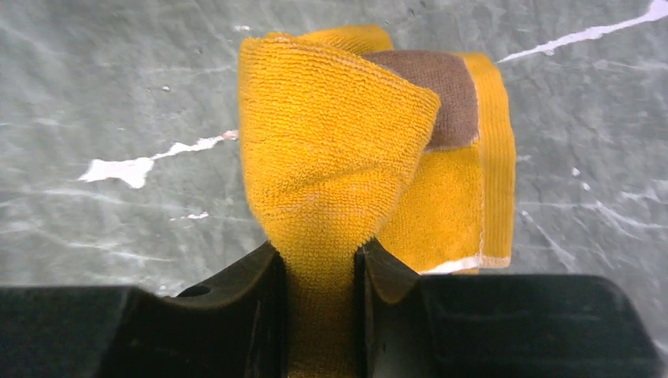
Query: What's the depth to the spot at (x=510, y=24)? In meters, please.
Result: 0.173
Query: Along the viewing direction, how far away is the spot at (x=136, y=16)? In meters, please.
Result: 0.167
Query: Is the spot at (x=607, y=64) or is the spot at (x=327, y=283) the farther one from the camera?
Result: spot at (x=607, y=64)
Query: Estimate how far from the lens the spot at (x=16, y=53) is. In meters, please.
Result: 0.168
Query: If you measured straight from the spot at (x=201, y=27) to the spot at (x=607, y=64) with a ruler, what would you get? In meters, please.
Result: 0.211
